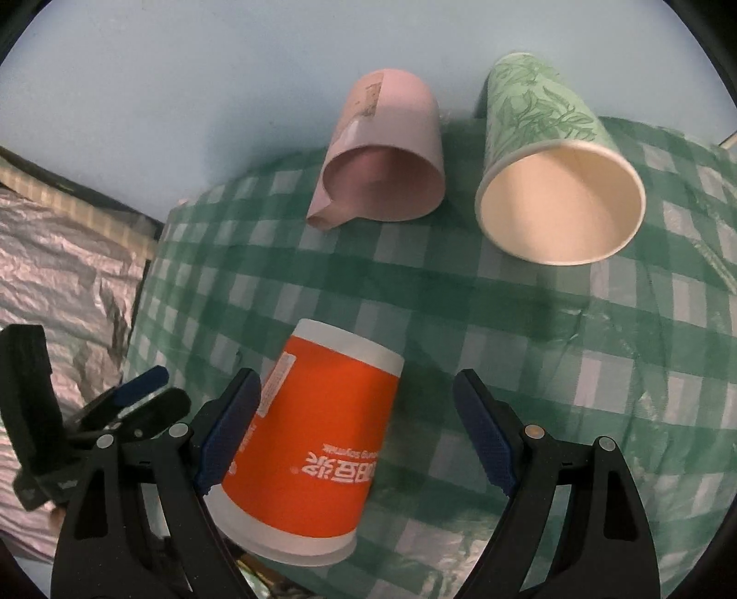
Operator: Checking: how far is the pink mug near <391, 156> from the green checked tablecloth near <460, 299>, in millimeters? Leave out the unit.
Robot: 104
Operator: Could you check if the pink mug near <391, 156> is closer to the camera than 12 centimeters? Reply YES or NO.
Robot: NO
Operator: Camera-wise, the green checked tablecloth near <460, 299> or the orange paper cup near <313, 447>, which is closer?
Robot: orange paper cup
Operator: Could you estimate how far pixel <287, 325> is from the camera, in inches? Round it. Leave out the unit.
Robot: 8
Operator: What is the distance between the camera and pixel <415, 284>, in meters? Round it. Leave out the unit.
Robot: 0.17
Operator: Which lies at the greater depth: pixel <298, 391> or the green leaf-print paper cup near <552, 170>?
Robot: green leaf-print paper cup near <552, 170>
